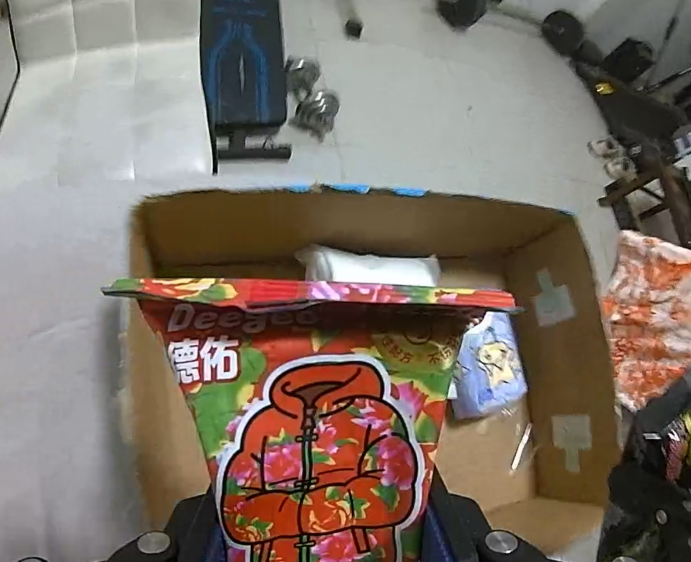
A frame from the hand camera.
the open cardboard box at (x=554, y=262) depth (from camera) (mm) = 356
point (x=116, y=239) depth (from camera) (mm) = 307
z offset the weight bench at (x=243, y=57) from the grey cloth-covered table at (x=3, y=326) (mm) = 921
